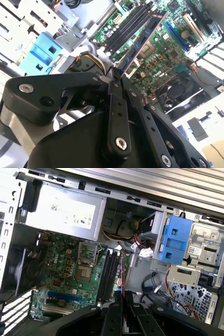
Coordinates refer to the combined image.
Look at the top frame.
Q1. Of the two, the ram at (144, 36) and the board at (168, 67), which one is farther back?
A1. board

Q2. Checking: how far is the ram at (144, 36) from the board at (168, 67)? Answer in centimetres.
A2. 28.1

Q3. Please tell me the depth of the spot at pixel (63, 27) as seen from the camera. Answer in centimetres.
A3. 31.8

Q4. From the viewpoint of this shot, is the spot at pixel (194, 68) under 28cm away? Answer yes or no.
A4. no

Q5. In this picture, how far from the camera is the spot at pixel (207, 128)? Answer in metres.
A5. 0.497

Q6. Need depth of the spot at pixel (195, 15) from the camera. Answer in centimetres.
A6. 32.3

